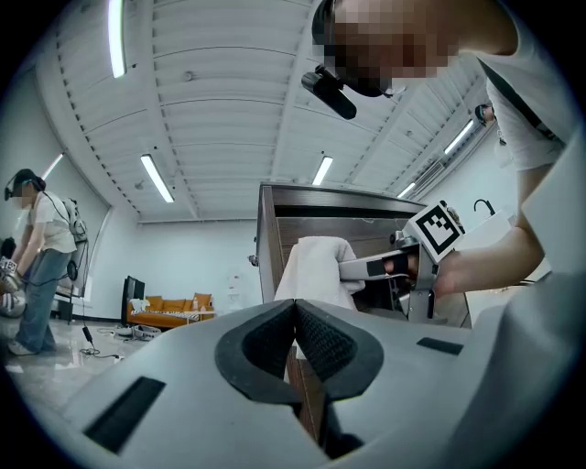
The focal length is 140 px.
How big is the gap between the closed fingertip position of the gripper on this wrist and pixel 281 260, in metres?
0.128

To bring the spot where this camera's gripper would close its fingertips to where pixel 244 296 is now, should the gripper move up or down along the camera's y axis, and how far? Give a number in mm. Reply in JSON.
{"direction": "down", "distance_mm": 1444}

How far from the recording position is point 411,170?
310.7cm

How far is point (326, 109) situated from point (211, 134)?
6.420 feet

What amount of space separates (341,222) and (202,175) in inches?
126.33

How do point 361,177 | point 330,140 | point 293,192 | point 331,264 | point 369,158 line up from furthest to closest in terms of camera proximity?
point 361,177 > point 369,158 > point 330,140 > point 293,192 > point 331,264

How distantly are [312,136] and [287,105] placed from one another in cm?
81.8

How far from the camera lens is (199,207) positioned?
10.845 feet

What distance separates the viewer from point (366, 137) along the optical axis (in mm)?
2362

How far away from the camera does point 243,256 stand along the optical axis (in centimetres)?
340.2

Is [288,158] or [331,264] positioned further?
[288,158]

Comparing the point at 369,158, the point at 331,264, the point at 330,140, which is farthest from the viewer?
the point at 369,158

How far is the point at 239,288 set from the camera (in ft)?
9.419

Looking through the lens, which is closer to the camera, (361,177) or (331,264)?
(331,264)

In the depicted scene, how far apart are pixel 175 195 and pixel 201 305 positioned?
103.98 inches

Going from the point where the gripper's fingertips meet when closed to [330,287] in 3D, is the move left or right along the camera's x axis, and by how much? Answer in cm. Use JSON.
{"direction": "right", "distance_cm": 3.7}

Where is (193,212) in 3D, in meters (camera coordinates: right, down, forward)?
(-2.599, -0.500, 3.149)

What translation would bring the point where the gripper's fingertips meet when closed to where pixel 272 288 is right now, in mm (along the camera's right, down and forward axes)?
(-41, 39, 105)

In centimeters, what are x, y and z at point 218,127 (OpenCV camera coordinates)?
(-121.6, -170.6, 177.4)

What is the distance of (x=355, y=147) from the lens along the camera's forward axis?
2549 millimetres

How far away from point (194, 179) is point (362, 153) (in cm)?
379.7

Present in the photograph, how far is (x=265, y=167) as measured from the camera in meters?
2.710

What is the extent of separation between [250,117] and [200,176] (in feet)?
5.282

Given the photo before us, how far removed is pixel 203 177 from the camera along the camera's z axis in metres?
2.549

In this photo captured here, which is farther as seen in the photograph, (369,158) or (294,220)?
(369,158)

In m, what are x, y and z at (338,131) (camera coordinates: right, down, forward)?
(0.860, -1.907, 2.204)

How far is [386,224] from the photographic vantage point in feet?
1.192
